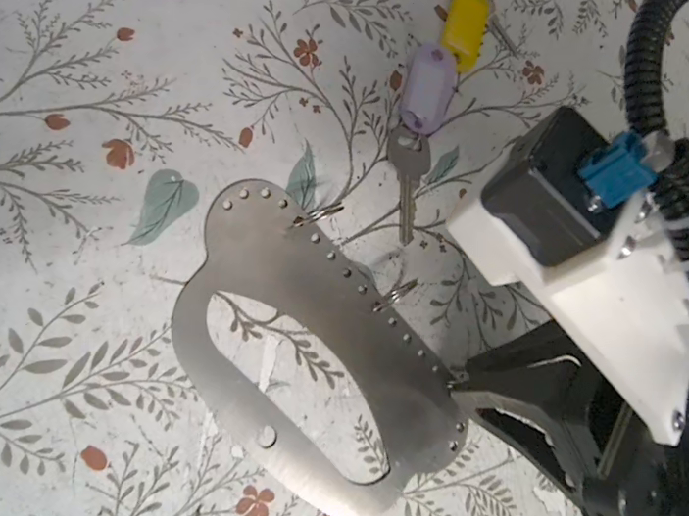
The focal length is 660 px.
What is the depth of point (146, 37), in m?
0.271
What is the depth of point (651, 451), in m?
0.199
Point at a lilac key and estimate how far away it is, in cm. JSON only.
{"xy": [430, 81], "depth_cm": 32.9}
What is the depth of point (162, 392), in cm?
24.7
